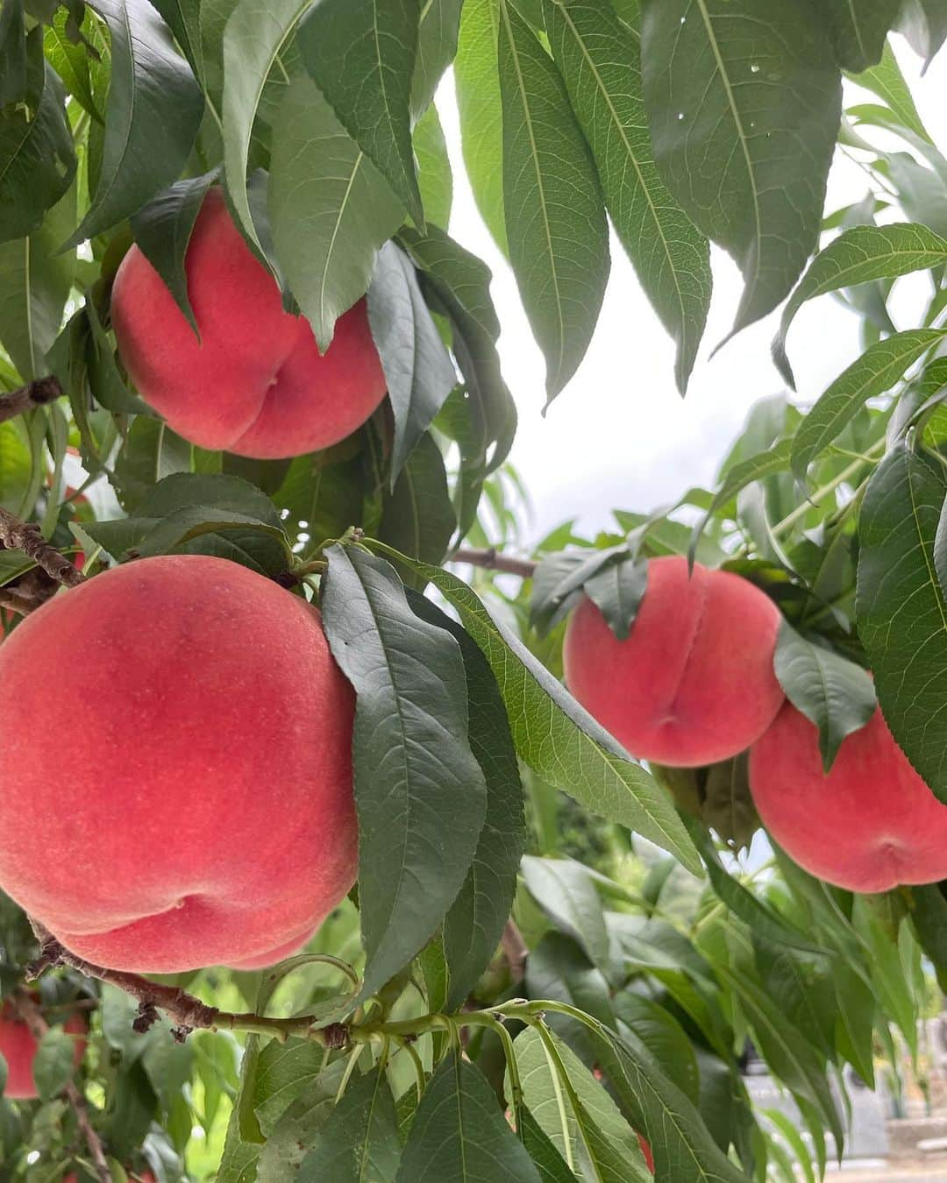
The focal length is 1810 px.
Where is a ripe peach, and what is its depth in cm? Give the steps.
Position in the image: (239, 351)
Edge pixels: (118, 271), (358, 425)
Span in pixels = √((358 − 118)² + (425 − 271)²) = 285 px
Real span ≈ 8.7 cm
Distance = focal length × real span ÷ span in pixels = 1810 × 8.7 ÷ 285 = 55.3 cm
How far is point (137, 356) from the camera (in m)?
0.56
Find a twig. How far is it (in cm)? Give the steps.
Position in the image: (180, 1001)
Edge pixels: (38, 959), (344, 1046)
Span in pixels = √((344 − 38)² + (1046 − 959)²) = 318 px
Real span ≈ 8.3 cm
Distance = focal length × real span ÷ span in pixels = 1810 × 8.3 ÷ 318 = 47.2 cm
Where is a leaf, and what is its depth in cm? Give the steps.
Position in the image: (404, 760)
Edge pixels: (382, 561), (422, 944)
Span in pixels = √((422 − 382)² + (944 − 561)²) = 385 px
Real span ≈ 8.7 cm
Distance = focal length × real span ÷ span in pixels = 1810 × 8.7 ÷ 385 = 40.9 cm
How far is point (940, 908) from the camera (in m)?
0.74
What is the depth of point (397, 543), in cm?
61.3
